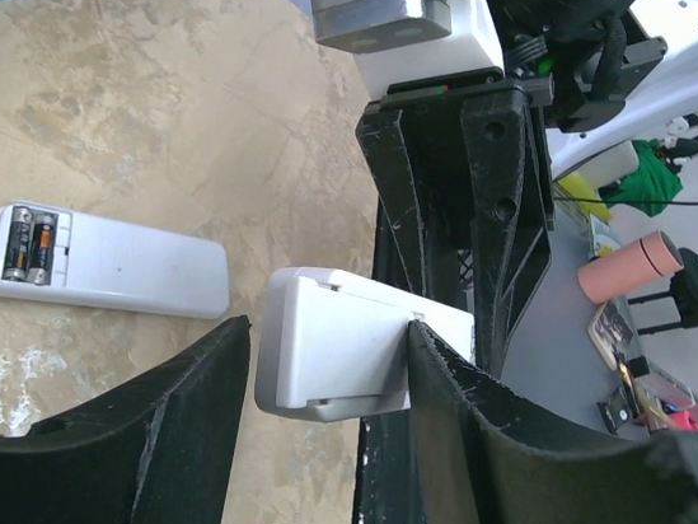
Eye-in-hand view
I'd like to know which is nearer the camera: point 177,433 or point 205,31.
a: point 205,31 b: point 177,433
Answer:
b
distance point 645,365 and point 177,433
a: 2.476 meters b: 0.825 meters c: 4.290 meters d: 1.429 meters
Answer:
b
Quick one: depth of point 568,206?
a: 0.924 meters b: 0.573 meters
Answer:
a
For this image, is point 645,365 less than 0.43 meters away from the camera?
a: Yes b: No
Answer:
b
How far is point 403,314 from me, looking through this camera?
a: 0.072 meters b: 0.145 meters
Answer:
b
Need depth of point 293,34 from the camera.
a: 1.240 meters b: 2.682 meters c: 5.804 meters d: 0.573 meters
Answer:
d
